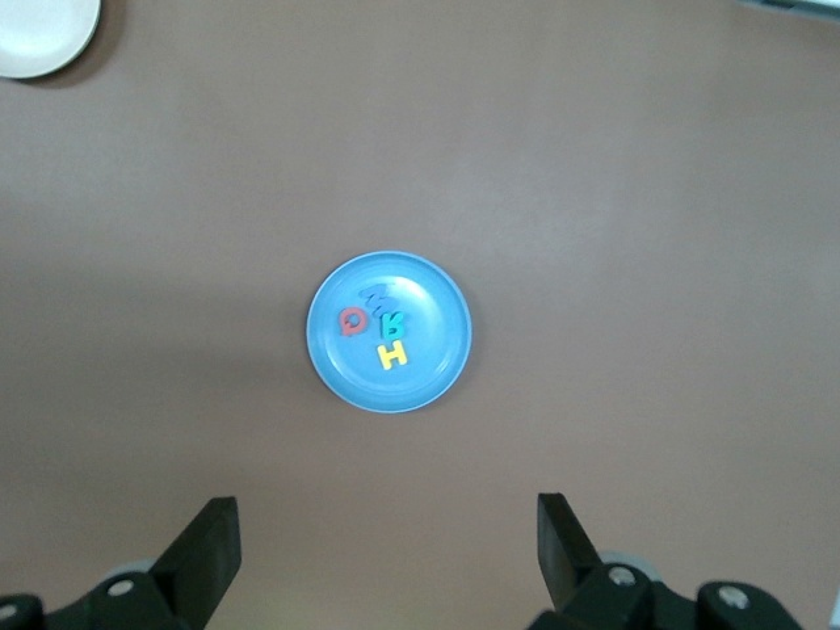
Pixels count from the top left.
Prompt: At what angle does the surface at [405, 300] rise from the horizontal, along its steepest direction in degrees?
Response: 1

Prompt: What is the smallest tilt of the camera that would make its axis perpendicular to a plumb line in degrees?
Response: 84

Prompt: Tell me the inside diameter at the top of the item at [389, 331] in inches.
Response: 7

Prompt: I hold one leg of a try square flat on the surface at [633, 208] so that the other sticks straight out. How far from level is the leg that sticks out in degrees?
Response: 90

